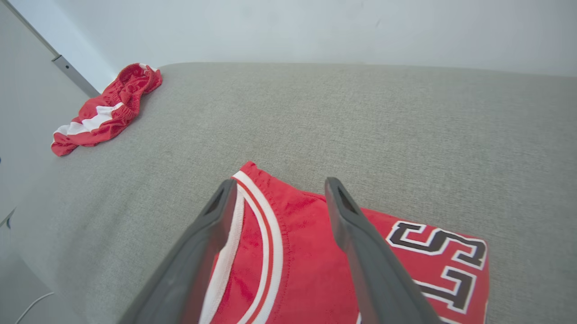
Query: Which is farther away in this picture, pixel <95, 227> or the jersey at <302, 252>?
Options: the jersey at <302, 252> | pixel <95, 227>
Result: pixel <95, 227>
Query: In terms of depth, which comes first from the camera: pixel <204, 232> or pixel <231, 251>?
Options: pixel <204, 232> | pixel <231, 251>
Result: pixel <204, 232>
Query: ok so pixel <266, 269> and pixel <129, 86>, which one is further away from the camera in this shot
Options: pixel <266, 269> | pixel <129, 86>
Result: pixel <129, 86>
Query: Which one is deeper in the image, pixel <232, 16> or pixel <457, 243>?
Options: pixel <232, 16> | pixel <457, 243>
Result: pixel <232, 16>
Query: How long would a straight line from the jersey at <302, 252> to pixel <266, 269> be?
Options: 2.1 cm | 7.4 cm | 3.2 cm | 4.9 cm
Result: 3.2 cm
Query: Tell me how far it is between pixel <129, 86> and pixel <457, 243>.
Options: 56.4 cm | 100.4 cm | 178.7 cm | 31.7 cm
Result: 56.4 cm
